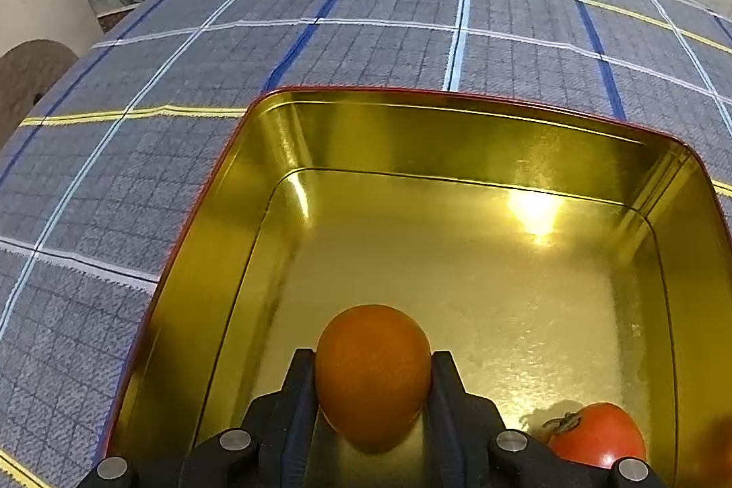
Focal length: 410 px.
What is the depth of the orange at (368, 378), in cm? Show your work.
True span ≈ 3.0 cm
Edges: (315, 378), (430, 378)
Apparent span = 430 - 315 = 115 px
Distance = focal length * true span / apparent span = 410 * 3.0 / 115 = 10.7 cm
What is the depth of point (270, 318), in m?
0.15
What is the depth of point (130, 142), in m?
0.21
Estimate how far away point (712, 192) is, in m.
0.11
